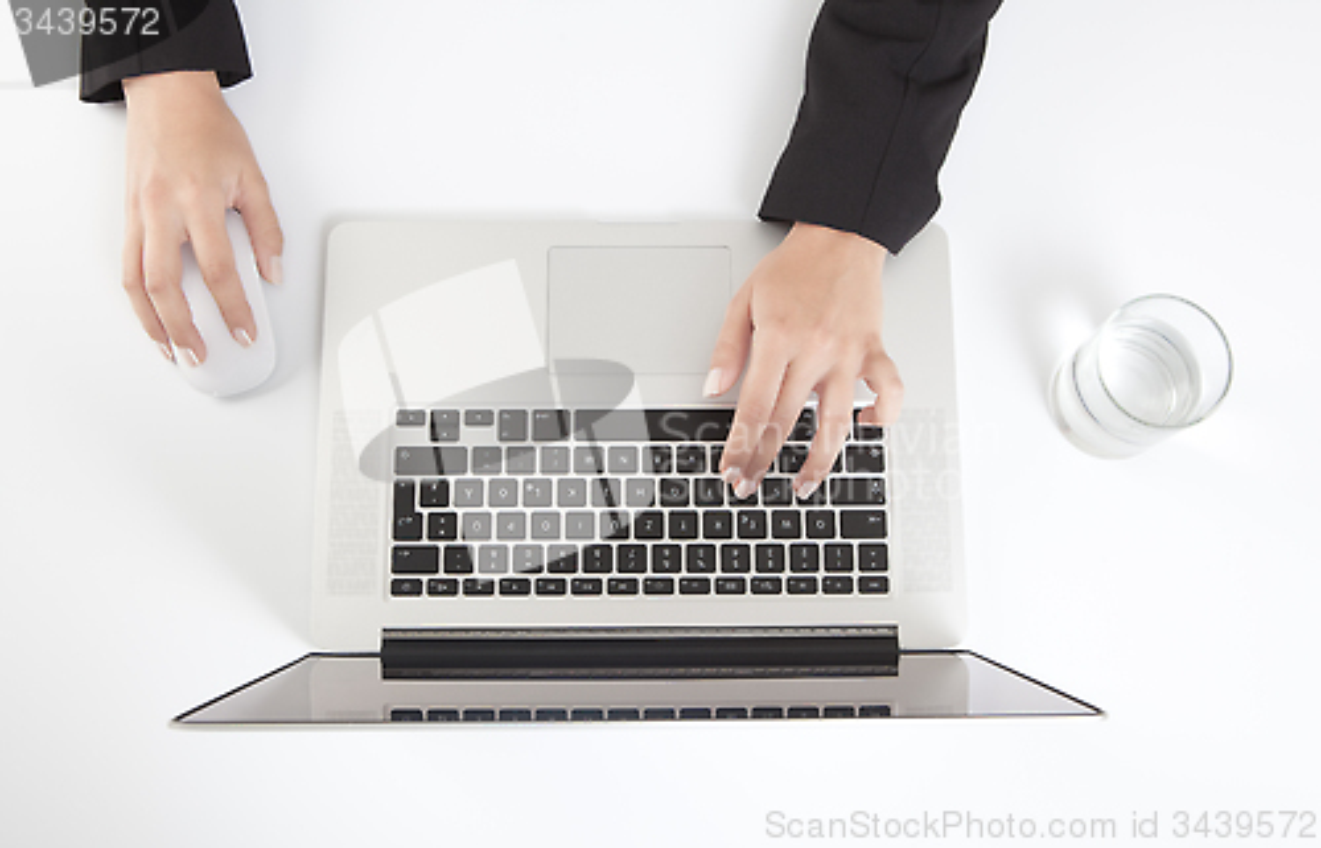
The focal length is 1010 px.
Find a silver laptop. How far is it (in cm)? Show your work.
Pixel: (616, 500)
Edge pixels: (323, 437), (1092, 706)
Size in pixels = √((1092 - 323)² + (706 - 437)²) = 815 px
Real size ≈ 43.6 cm
Depth = focal length · real size / size in pixels = 1010 · 43.6 / 815 = 54.0 cm
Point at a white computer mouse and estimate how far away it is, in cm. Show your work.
Pixel: (215, 331)
Edge pixels: (228, 215), (231, 394)
Size in pixels = √((231 - 228)² + (394 - 215)²) = 179 px
Real size ≈ 9.6 cm
Depth = focal length · real size / size in pixels = 1010 · 9.6 / 179 = 54.2 cm
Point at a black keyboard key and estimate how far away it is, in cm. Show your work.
Pixel: (653, 424)
Edge pixels: (574, 424), (730, 424)
Size in pixels = 730 - 574 = 156 px
Real size ≈ 8.5 cm
Depth = focal length · real size / size in pixels = 1010 · 8.5 / 156 = 55.0 cm
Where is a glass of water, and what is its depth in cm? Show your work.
Pixel: (1142, 376)
Edge pixels: (1063, 429), (1219, 326)
Size in pixels = √((1219 - 1063)² + (429 - 326)²) = 187 px
Real size ≈ 10.3 cm
Depth = focal length · real size / size in pixels = 1010 · 10.3 / 187 = 55.6 cm
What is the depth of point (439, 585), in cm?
53.6
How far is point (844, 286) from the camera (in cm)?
56.2
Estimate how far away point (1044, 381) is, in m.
0.577
